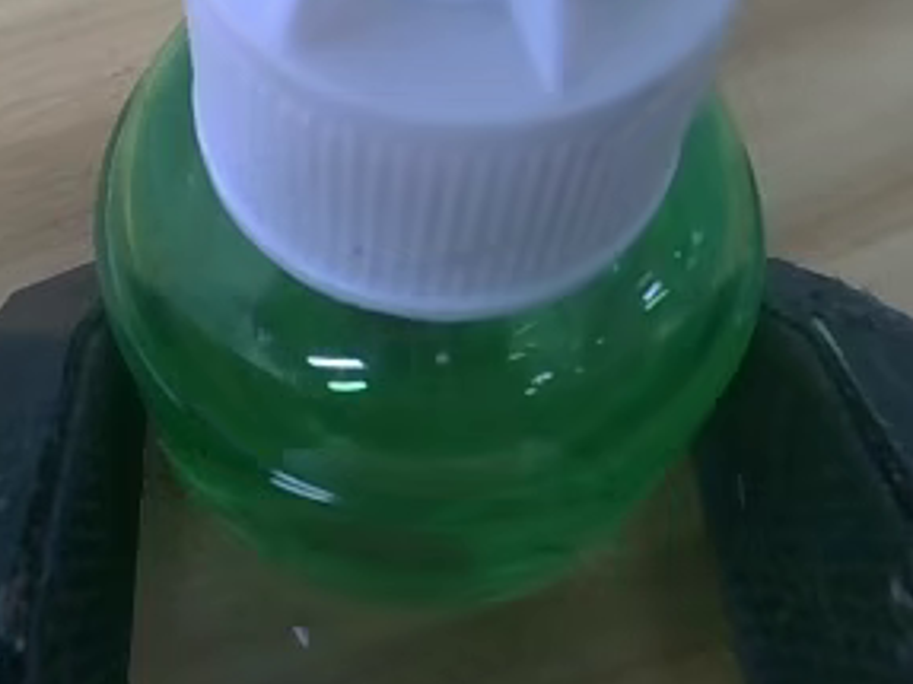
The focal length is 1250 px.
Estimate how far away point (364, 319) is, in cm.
6.5
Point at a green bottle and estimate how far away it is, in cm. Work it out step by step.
Pixel: (431, 211)
Opposite edges: (189, 15), (730, 15)
Span in pixels = 730 - 189 = 541 px
Real span ≈ 2.5 cm
Distance = focal length × real span / span in pixels = 1250 × 2.5 / 541 = 5.8 cm
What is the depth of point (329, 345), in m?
0.07
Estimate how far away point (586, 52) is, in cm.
5.4
